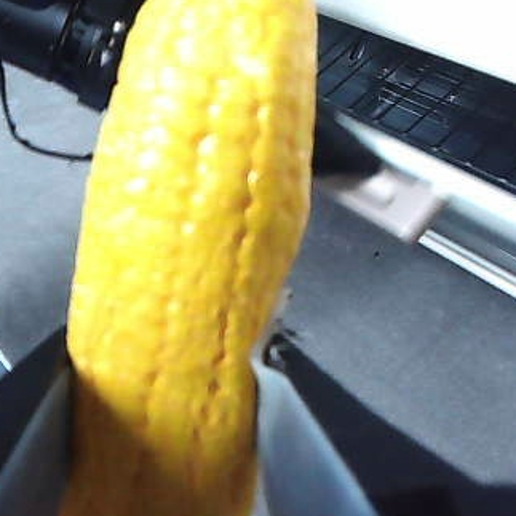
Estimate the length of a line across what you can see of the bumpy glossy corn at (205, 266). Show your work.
True size ≈ 3.3 cm
Edge pixels: (79, 248), (286, 278)
Apparent size = √((286 - 79)² + (278 - 248)²) = 209 px
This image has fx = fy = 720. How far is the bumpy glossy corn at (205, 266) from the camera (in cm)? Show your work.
Depth = focal length · true size / apparent size = 720 · 3.3 / 209 = 11.4 cm
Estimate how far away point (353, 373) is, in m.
0.476
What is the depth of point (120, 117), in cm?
11.1
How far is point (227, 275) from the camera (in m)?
0.107
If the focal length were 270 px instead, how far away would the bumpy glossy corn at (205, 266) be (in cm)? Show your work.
Depth = focal length · true size / apparent size = 270 · 3.3 / 209 = 4.3 cm
